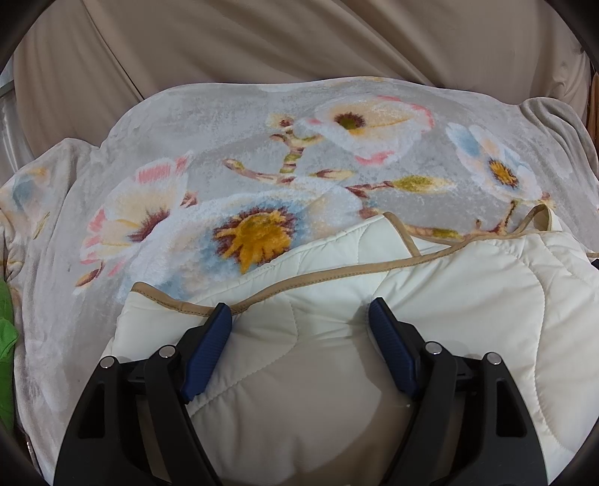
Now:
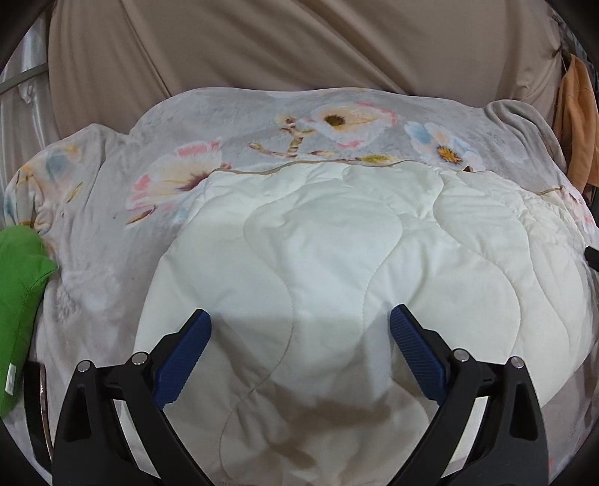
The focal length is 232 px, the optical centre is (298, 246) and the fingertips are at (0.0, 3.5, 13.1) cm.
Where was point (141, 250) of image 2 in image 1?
[83, 339]
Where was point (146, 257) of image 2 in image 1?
[87, 351]
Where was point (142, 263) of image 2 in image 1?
[84, 360]
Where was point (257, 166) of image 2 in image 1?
[232, 200]
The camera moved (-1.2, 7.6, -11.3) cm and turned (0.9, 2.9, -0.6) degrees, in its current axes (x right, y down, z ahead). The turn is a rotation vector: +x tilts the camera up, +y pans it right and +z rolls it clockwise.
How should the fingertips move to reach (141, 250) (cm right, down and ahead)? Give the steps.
Same point in image 1: (83, 339)
Lens distortion: too large to triangulate
Estimated depth ≈ 22.7 cm
Right of the camera ≈ -18.6 cm
Down from the camera ≈ 0.5 cm
From the fingertips = (right, down, depth) - fingertips = (-18.6, 0.5, 22.7) - (0.0, 3.5, 13.1) = (-18.6, -3.0, 9.6) cm
Between the fingers? no
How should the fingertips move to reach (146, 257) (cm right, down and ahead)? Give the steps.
Same point in image 1: (87, 351)
Lens distortion: too large to triangulate
Estimated depth ≈ 21.9 cm
Right of the camera ≈ -17.2 cm
Down from the camera ≈ 1.2 cm
From the fingertips = (right, down, depth) - fingertips = (-17.2, 1.2, 21.9) - (0.0, 3.5, 13.1) = (-17.2, -2.3, 8.8) cm
Between the fingers? no
